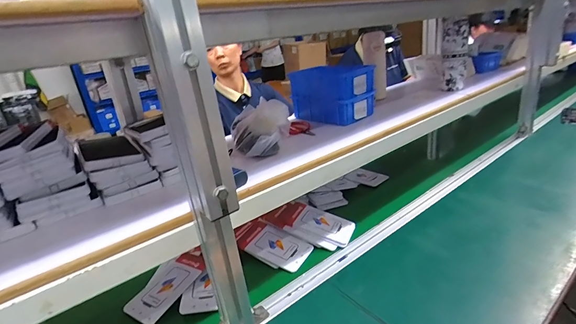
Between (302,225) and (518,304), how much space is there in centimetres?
41.1

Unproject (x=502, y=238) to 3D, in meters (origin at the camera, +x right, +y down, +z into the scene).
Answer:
(0.454, 0.161, 0.663)

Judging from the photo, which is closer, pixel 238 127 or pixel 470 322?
pixel 470 322

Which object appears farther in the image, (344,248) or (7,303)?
(344,248)

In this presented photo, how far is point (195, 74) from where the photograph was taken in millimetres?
324

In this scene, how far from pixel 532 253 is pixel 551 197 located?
0.28 metres

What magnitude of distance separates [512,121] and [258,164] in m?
1.27

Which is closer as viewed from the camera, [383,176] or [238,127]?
[238,127]

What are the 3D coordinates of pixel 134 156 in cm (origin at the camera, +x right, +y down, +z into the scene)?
(-25.5, -0.9, 52.0)

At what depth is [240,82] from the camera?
1.33 meters

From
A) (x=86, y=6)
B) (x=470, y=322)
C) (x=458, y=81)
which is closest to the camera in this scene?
(x=86, y=6)

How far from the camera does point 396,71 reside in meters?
1.77

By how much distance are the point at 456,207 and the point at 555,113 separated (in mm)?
987

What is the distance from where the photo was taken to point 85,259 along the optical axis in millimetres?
375

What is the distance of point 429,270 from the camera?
59.5 cm

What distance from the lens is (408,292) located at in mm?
554

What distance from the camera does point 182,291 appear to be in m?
0.59

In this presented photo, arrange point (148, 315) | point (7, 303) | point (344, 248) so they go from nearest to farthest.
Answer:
point (7, 303) < point (148, 315) < point (344, 248)

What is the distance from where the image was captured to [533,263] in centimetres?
57.0

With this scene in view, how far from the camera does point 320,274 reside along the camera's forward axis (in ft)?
2.04

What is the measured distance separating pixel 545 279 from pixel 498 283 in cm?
8.2

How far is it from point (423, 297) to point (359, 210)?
344 mm

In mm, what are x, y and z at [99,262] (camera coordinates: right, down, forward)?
(-230, 123, 384)
